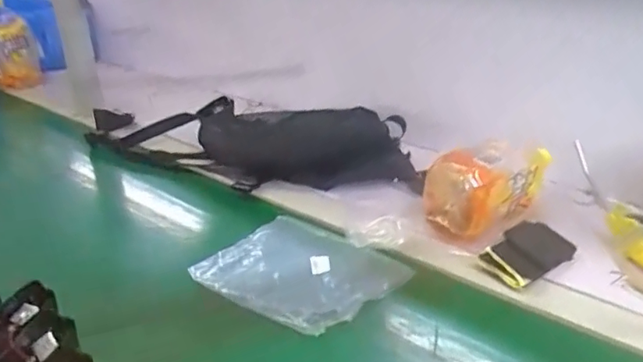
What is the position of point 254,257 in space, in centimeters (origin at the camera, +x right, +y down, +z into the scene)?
(-7.7, 8.8, 62.3)

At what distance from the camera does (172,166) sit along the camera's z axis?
0.841 meters

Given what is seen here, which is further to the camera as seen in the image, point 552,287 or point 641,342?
point 552,287

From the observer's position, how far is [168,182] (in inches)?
34.21

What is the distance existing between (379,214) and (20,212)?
1.310m

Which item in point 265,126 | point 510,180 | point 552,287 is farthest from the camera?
point 265,126

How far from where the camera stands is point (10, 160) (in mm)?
1434

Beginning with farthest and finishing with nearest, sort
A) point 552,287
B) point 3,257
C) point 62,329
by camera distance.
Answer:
point 3,257
point 552,287
point 62,329

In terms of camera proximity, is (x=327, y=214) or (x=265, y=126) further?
(x=265, y=126)

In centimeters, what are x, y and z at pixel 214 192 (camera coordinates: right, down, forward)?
(-16.7, 1.8, 84.2)

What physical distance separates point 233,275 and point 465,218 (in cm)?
27.0

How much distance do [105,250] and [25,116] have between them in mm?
439

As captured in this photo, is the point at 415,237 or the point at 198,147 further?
the point at 198,147

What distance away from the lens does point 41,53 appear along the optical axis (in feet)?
3.918

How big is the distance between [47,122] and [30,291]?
0.793 m

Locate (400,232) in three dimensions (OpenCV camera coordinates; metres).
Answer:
(0.094, 0.062, 0.643)

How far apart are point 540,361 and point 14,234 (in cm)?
160.9

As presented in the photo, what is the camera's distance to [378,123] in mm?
842

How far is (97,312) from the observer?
150.9cm

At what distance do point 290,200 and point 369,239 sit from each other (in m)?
0.166

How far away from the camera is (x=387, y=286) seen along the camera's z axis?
0.574 metres

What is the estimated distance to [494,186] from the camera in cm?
61.0

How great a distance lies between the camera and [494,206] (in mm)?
626
